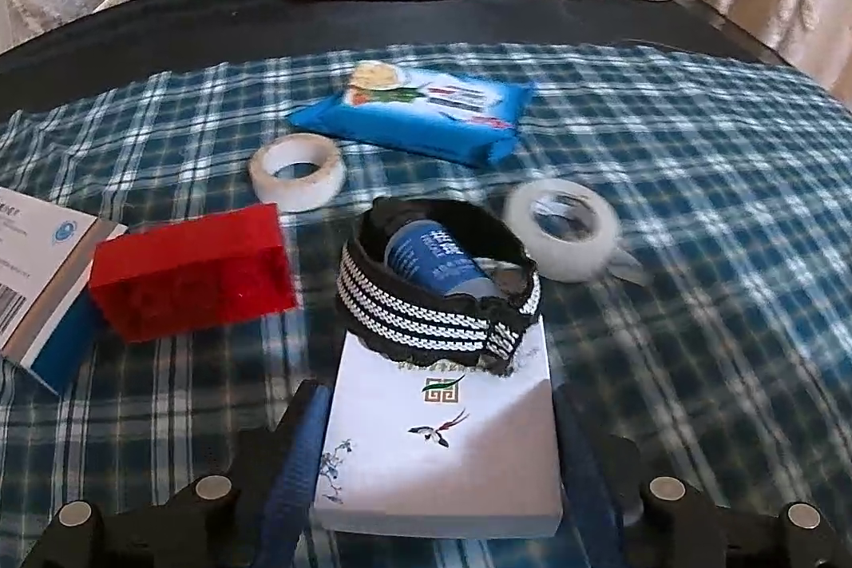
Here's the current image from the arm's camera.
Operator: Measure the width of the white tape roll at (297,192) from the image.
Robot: About 4 cm.
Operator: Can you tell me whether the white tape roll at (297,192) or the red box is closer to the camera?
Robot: The red box.
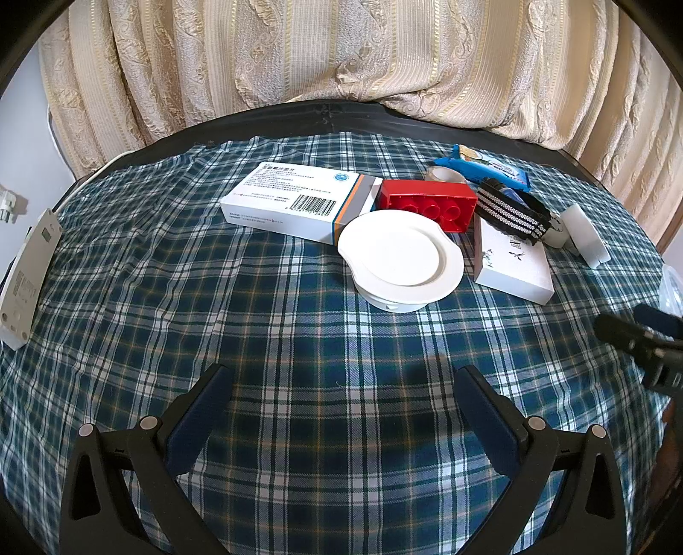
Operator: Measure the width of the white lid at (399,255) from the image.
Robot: About 7 cm.
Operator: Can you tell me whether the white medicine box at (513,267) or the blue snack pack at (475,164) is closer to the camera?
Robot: The white medicine box.
